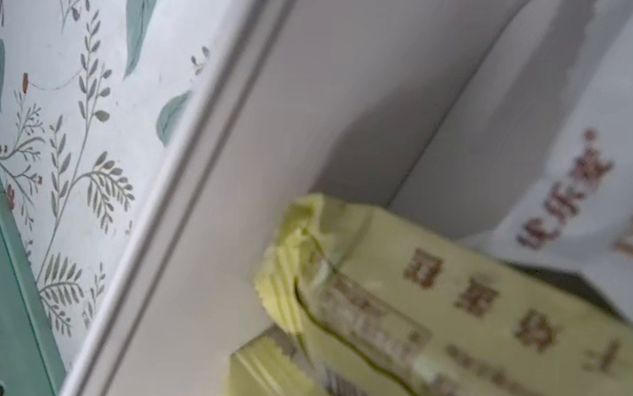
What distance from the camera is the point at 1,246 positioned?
214 mm

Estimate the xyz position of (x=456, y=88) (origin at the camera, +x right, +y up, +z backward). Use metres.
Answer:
(0.027, 0.019, -0.093)

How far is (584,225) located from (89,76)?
0.607ft

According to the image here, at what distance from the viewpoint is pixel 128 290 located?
0.245 ft

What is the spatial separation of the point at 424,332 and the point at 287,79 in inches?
1.48

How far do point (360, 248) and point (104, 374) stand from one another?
0.048 meters

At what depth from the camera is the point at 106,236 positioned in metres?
0.178

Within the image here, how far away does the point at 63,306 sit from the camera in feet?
0.638

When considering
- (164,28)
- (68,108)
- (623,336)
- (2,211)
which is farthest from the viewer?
(2,211)

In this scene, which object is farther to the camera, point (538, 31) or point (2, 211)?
point (2, 211)

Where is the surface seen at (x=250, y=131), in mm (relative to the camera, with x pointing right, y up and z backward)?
(-10, 9, -72)

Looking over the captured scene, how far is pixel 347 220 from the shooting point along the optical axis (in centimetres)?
7.5

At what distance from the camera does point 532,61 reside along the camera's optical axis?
0.286 ft

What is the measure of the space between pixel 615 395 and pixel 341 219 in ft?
0.141

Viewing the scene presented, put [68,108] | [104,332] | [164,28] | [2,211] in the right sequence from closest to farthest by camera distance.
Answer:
[104,332], [164,28], [68,108], [2,211]

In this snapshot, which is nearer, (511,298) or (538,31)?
(511,298)

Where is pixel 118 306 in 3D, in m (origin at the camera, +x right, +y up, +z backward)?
(-0.031, -0.016, -0.075)

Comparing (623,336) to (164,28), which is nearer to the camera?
(623,336)

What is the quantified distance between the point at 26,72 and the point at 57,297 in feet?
0.322

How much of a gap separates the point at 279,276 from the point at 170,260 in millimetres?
18

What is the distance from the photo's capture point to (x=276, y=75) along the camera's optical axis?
69mm

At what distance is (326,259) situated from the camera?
0.073 metres

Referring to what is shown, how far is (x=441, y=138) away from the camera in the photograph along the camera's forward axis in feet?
0.318
